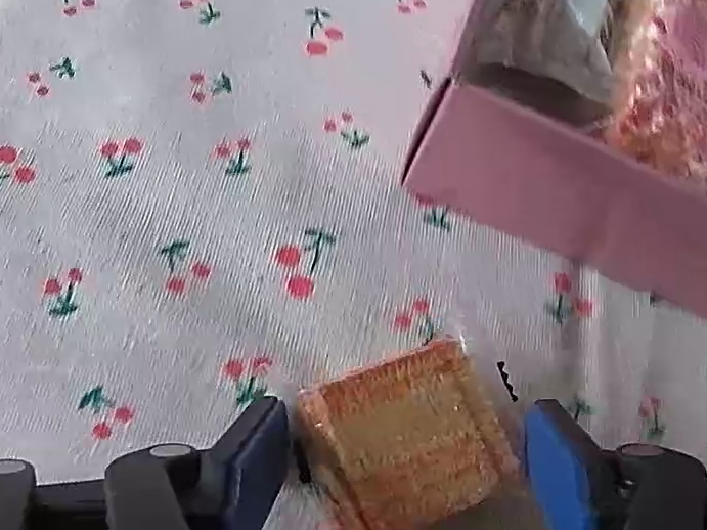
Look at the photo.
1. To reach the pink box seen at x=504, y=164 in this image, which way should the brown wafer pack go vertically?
Up.
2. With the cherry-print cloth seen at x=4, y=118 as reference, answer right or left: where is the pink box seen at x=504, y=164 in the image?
Right.
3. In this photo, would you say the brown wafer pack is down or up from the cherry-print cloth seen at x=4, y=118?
Down.
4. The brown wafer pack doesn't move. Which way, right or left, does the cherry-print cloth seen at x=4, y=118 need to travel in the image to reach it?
Right.
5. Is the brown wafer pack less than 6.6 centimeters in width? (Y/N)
Y.
